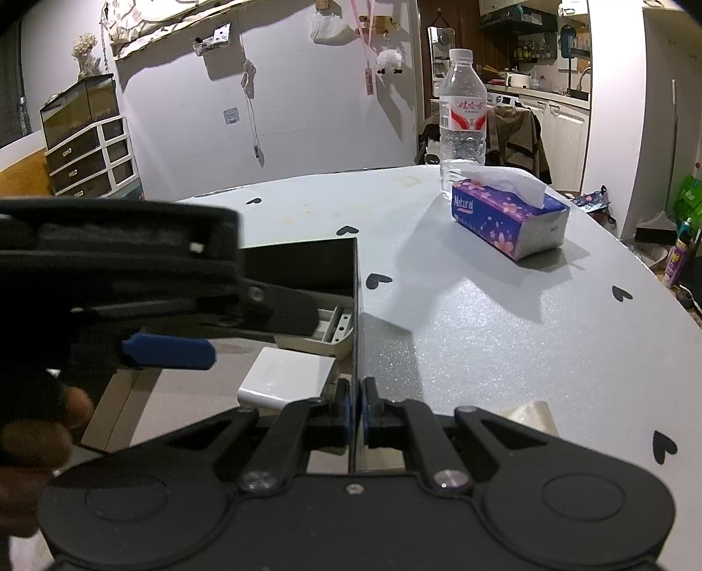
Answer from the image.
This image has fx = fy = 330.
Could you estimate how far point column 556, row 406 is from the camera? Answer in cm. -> Approximately 17.5 centimetres.
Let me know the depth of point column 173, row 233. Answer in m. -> Approximately 0.072 metres.
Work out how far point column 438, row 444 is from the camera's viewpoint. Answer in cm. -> Approximately 6.6 centimetres.
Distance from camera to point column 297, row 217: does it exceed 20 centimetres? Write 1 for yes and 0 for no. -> 1
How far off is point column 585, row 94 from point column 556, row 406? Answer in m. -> Approximately 1.950 metres.
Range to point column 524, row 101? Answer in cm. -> Approximately 179.8 centimetres.
